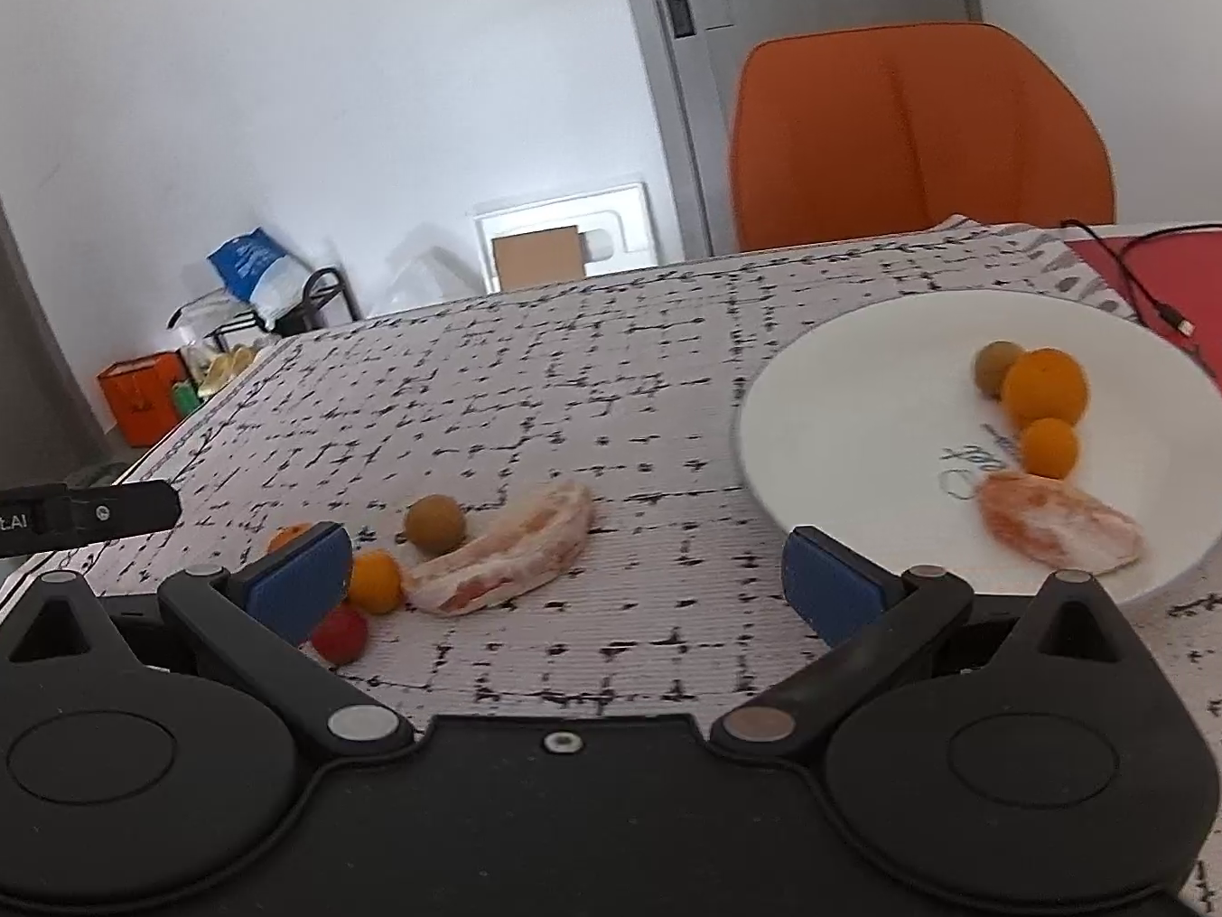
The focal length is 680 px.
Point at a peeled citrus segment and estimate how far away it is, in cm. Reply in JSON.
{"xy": [508, 558], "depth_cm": 24.6}
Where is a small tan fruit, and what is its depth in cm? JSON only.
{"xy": [436, 522], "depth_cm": 27.9}
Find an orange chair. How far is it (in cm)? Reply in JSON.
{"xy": [919, 134], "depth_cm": 67.0}
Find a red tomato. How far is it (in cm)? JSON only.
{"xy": [341, 635], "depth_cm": 23.1}
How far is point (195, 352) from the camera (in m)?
2.016
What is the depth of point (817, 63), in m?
0.667
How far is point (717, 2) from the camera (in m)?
1.421
